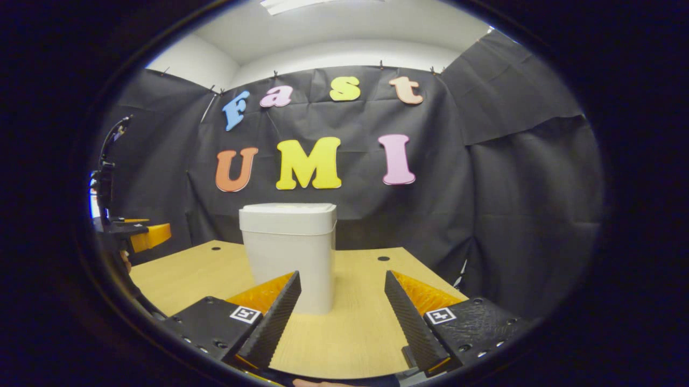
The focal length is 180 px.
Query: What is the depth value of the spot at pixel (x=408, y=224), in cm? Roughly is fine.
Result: In this image, the depth of the spot at pixel (x=408, y=224) is roughly 83 centimetres.
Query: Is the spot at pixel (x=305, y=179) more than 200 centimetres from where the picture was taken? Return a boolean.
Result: false
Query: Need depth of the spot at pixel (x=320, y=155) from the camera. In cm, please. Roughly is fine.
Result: Along the camera's viewing axis, the spot at pixel (x=320, y=155) is 86 centimetres out.
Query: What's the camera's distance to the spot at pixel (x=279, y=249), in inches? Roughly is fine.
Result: The camera sees the spot at pixel (x=279, y=249) at a depth of 12 inches.
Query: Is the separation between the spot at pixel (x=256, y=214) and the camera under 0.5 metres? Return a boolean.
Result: true
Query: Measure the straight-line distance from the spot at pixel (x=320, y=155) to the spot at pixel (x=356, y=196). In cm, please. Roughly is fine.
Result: The distance of the spot at pixel (x=320, y=155) from the spot at pixel (x=356, y=196) is about 31 centimetres.
